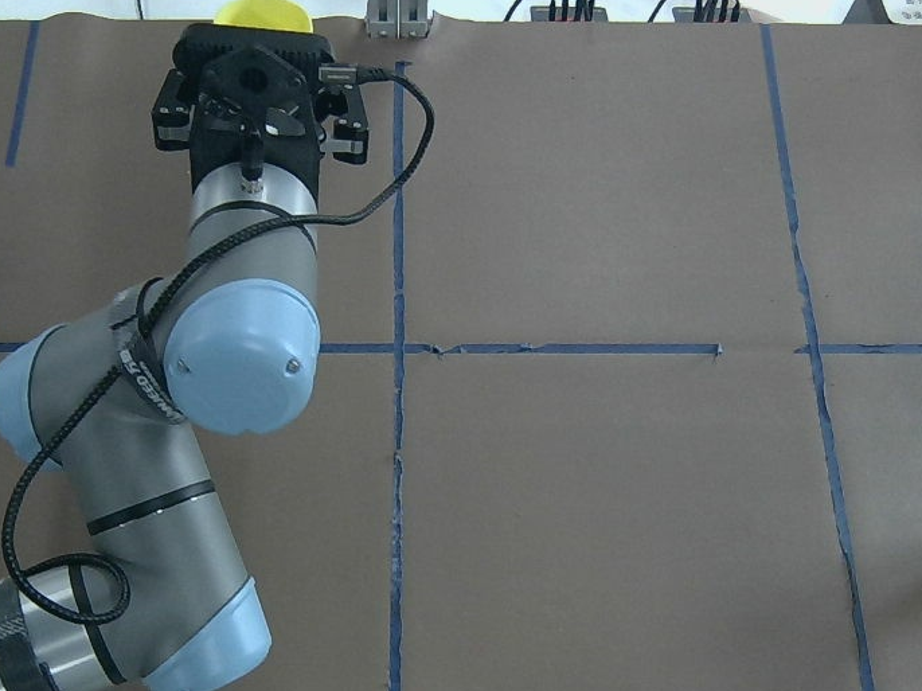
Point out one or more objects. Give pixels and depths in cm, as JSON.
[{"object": "aluminium frame post", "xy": [398, 8], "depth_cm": 99.3}]
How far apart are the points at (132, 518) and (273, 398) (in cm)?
10.8
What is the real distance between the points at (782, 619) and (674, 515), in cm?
12.6
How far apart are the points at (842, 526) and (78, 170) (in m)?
0.82
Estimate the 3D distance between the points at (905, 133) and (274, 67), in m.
0.77
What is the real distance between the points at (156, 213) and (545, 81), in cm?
43.7
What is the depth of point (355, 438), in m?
0.86
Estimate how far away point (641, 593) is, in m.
0.82
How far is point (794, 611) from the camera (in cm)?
81.4
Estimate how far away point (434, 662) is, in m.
0.79
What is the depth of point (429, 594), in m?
0.81
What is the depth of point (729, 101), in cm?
100.3
